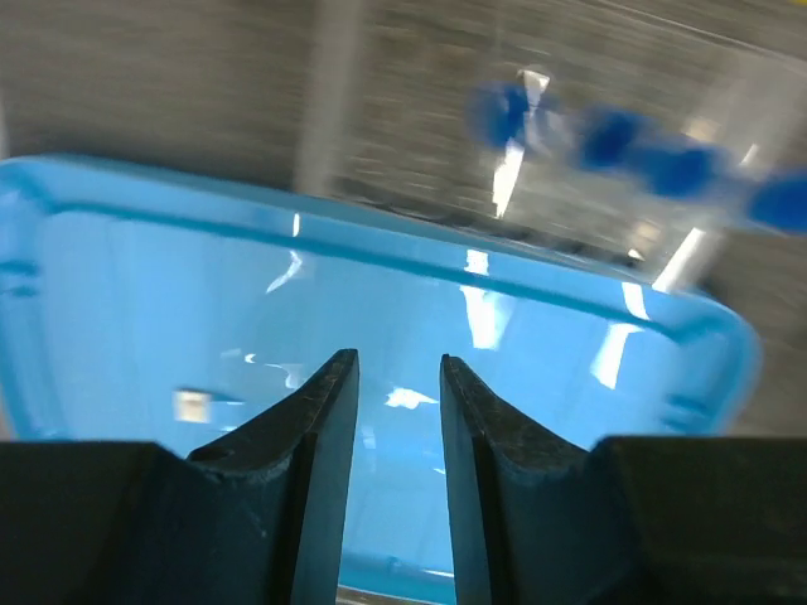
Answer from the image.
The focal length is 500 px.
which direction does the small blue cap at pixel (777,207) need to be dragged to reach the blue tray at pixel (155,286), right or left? left
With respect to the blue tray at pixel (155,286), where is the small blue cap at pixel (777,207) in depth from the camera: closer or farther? closer
